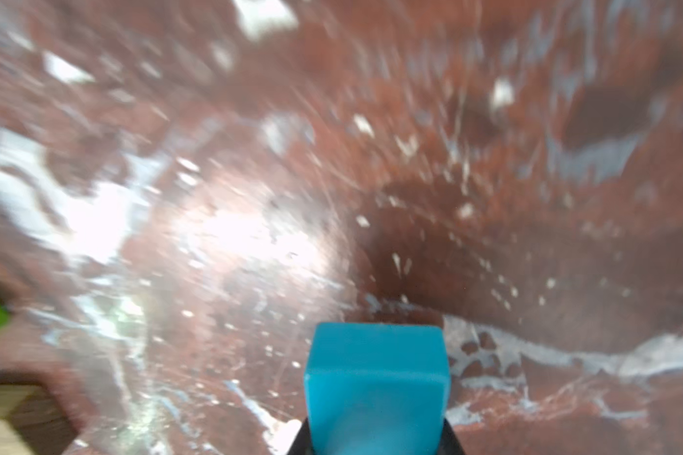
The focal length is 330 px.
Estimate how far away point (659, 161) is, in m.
0.07
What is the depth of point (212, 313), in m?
0.10
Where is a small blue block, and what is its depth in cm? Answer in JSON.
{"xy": [378, 368], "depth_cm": 6.9}
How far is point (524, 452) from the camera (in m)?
0.12
